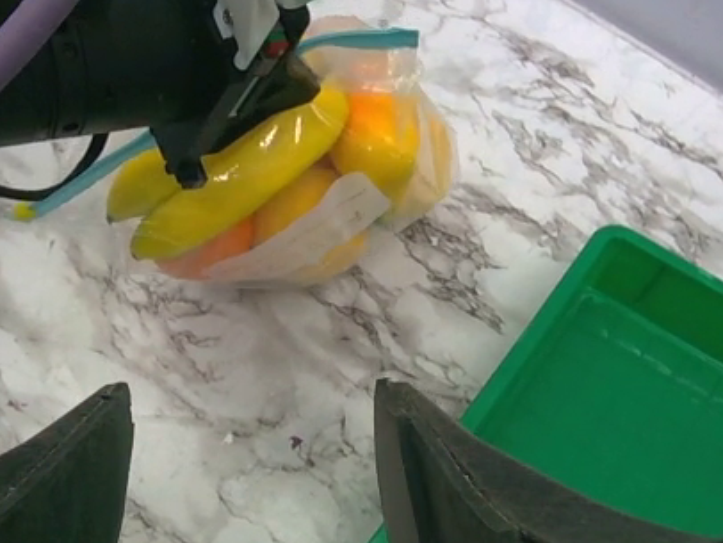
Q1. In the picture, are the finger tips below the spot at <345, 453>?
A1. No.

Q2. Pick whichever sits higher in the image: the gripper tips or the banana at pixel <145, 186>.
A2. The banana at pixel <145, 186>.

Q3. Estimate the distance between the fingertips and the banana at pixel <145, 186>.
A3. Approx. 0.265 meters.

